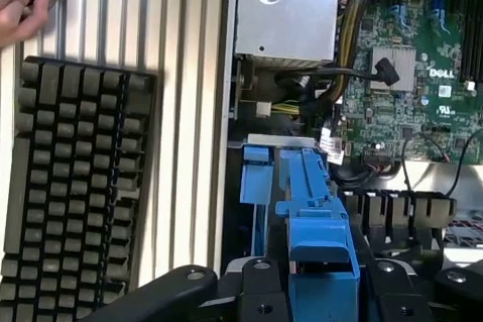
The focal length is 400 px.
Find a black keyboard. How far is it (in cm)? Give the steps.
Position in the image: (84, 117)
Opposite edges: (8, 208), (137, 220)
Apparent size = √((137 - 8)² + (220 - 208)²) = 130 px
True size ≈ 12.2 cm
Depth = focal length · true size / apparent size = 400 · 12.2 / 130 = 37.5 cm
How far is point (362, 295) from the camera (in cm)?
11.3
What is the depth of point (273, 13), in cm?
24.9
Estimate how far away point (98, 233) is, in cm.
38.5
